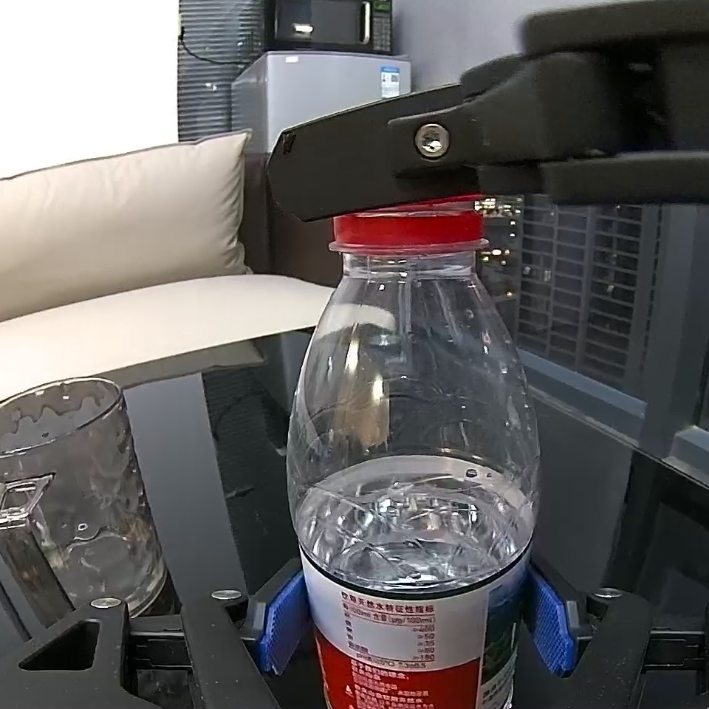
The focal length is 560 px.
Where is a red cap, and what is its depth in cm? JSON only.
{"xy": [442, 226], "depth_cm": 10.2}
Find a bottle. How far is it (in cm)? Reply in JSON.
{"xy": [413, 439], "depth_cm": 10.9}
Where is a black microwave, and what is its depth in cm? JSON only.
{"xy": [290, 19], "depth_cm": 137.3}
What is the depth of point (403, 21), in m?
1.531
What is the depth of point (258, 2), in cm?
136.1
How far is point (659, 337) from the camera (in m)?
1.189
